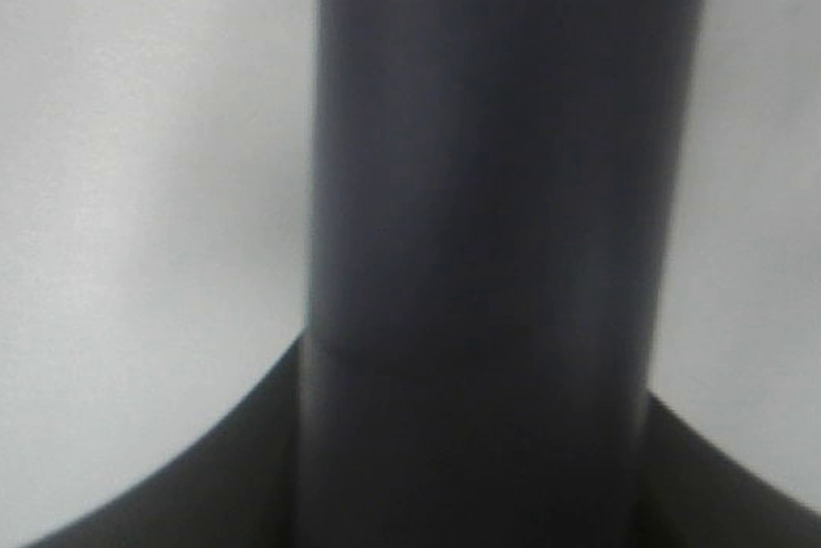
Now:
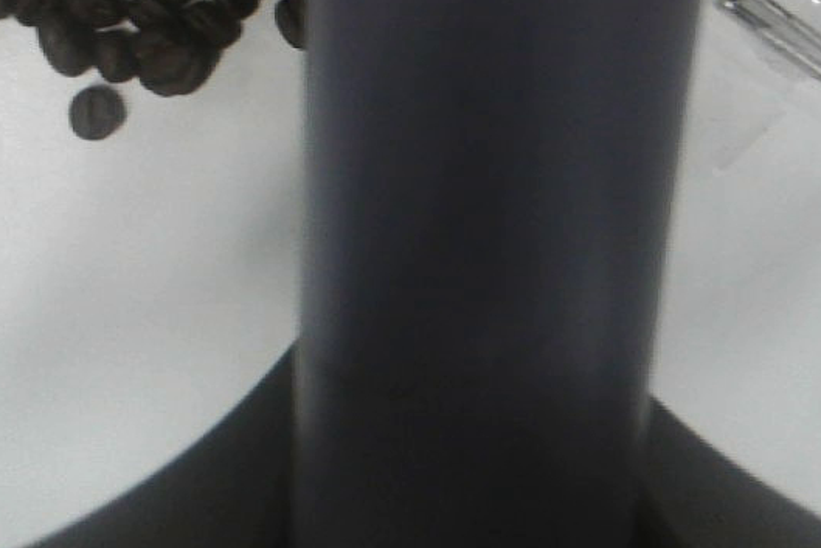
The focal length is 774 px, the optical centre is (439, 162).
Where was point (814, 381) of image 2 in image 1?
[793, 198]
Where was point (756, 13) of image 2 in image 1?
out of view
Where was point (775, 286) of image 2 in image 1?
[734, 93]
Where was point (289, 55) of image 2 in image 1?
out of view
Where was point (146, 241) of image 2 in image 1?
[34, 72]
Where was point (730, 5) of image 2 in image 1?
out of view
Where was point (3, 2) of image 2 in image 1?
out of view
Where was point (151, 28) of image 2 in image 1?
out of view
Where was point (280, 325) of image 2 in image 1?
[182, 153]
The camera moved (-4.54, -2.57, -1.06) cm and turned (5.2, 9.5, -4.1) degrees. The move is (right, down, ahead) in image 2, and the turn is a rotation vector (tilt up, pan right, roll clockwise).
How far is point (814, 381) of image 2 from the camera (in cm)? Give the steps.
In image 1: (793, 198)
Lens distortion: small
Without the rotation = (793, 198) rotated by (-5.2, -9.5, 4.1) degrees = (644, 284)
Shift in x = 644 - 814 = -170 px
Pixels from centre = 644 - 439 = 205 px
Depth = (focal length * move right - pixels from centre * move ahead) / shift = (774 * (-4.54) - 205 * (-1.06)) / (-170) = (-3513.96 - (-217.3)) / (-170) = -3296.66 / (-170) = 19.4 cm
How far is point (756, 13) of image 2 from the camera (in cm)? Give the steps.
In image 1: out of view, so can't triangulate
Estimated depth ~ 17.2 cm
